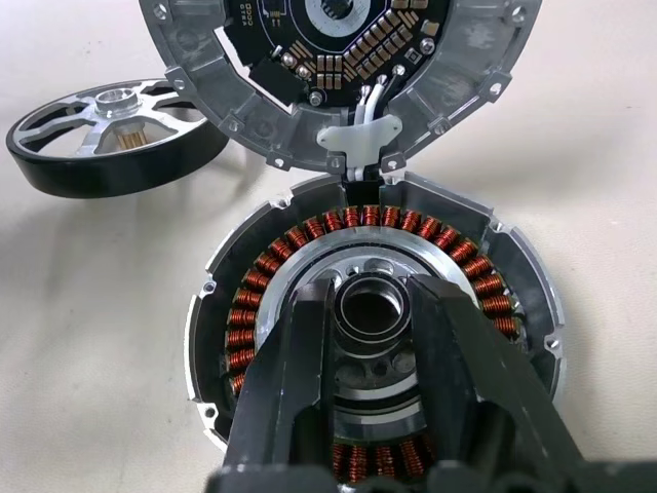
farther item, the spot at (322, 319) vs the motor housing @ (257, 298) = motor housing @ (257, 298)
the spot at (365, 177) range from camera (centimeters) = 12
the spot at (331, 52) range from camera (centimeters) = 10
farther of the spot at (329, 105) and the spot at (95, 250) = spot at (95, 250)
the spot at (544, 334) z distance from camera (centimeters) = 10
